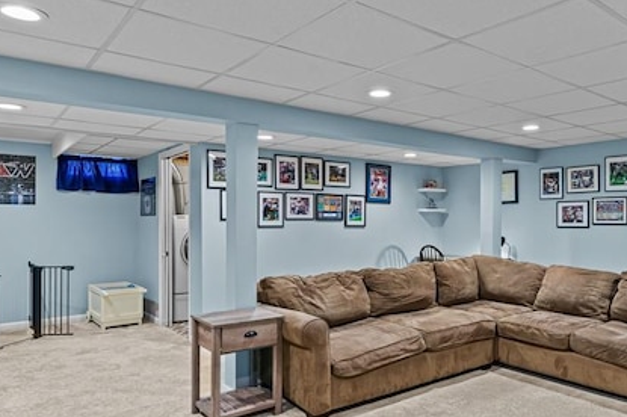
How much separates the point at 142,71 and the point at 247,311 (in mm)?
1745

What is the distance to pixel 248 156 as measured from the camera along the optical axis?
4009mm

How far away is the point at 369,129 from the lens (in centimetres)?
466

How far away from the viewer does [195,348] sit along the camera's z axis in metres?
3.67

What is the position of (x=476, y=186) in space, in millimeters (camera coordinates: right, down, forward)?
(2478, -333, 7532)

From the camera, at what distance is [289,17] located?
2353 mm

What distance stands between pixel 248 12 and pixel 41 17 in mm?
930

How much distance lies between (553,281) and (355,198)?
3.13 metres

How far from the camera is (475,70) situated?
304 cm

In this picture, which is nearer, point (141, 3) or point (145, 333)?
point (141, 3)

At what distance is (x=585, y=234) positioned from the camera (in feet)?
18.9

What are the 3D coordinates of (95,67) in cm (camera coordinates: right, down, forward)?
(-126, -83, 323)

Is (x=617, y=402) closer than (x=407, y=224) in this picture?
Yes

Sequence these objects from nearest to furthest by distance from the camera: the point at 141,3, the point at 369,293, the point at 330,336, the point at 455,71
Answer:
the point at 141,3
the point at 455,71
the point at 330,336
the point at 369,293

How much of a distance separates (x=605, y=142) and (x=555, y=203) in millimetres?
958

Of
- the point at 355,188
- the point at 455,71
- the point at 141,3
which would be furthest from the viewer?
the point at 355,188

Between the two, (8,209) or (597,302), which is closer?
(597,302)

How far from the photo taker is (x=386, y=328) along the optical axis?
4.01 m

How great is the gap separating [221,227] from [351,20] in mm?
3896

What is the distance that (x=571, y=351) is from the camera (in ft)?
12.6

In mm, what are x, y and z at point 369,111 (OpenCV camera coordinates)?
(477, -812, 4274)

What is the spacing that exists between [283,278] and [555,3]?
2.92 metres

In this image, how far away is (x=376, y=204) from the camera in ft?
24.3
